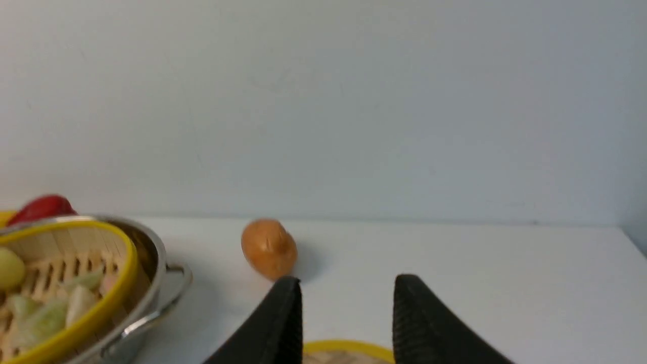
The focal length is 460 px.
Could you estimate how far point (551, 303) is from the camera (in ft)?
1.68

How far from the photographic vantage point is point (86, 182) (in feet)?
2.37

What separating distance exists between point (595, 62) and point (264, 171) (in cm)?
44.5

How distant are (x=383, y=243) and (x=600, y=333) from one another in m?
0.27

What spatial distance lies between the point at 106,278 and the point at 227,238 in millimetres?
210

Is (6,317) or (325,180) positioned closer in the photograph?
(6,317)

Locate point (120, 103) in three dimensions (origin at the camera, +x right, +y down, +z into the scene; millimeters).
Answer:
(-296, -121, 641)

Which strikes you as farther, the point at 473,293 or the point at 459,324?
the point at 473,293

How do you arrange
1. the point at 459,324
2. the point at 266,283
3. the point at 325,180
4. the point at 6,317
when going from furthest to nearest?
the point at 325,180, the point at 266,283, the point at 6,317, the point at 459,324

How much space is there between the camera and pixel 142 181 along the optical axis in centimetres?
70.7

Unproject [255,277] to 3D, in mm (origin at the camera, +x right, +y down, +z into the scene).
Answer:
(-99, 110, 580)

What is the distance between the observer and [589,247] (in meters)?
0.60

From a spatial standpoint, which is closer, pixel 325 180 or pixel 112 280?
pixel 112 280

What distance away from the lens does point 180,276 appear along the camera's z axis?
0.54 metres

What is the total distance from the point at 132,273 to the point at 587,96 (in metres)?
0.55

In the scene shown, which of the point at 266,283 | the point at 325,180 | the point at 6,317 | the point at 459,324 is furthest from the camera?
the point at 325,180

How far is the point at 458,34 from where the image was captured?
54.0cm

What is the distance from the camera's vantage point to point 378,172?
64.9cm

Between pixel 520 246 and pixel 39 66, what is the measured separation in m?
0.69

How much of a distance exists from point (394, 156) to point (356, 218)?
11.8 cm

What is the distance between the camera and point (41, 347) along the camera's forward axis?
0.37m

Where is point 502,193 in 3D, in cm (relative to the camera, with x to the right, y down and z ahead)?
(23.6, 0.5, 64.1)

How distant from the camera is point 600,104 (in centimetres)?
56.2
